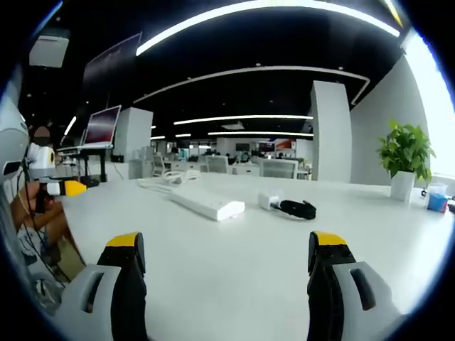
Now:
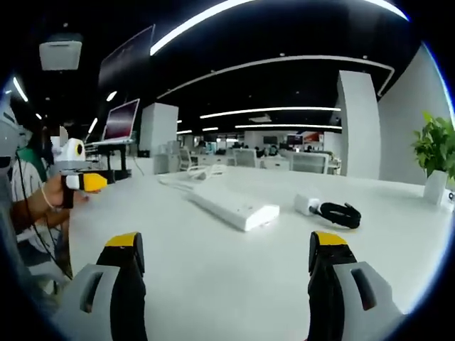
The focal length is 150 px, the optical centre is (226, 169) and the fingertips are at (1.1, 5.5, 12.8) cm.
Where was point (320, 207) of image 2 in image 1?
[280, 203]
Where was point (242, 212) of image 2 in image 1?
[215, 205]
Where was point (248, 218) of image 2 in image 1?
[218, 210]
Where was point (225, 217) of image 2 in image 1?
[201, 211]
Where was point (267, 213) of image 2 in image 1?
[234, 207]
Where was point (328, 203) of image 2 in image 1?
[288, 200]
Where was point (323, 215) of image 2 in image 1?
[282, 209]
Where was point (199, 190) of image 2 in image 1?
[178, 192]
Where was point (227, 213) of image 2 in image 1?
[202, 208]
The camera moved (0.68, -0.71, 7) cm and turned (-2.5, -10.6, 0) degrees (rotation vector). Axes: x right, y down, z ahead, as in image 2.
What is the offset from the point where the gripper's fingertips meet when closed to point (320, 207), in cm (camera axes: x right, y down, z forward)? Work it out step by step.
In image 1: (280, 203)
Lens distortion: too large to triangulate
Depth by eye: about 25.3 cm
Right of the camera: about 18.8 cm
Down from the camera: about 7.6 cm
From the fingertips = (right, down, depth) - fingertips = (18.8, 7.6, 25.3) - (1.1, 5.5, 12.8) = (17.7, 2.1, 12.5) cm
Between the fingers? no
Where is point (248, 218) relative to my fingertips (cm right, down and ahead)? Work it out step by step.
In image 1: (218, 210)
Lens distortion: small
With the camera's turn undone = (218, 210) rotated by (2.5, 10.6, 0) degrees = (246, 203)
Shift in y = 203 - 218 = -15 px
Pixels from centre = 203 - 169 = 34 px
Depth = (focal length * move down - pixels from centre * move ahead) / shift = (150 * (-0.71) - 34 * 7) / (-15) = (-106.5 - 238) / (-15) = -344.5 / (-15) = 23.0 cm
Right of the camera: about 3.4 cm
Down from the camera: about 7.9 cm
From the fingertips = (right, down, depth) - fingertips = (3.4, 7.9, 23.0) - (1.1, 5.5, 12.8) = (2.3, 2.4, 10.2) cm
Between the fingers? no
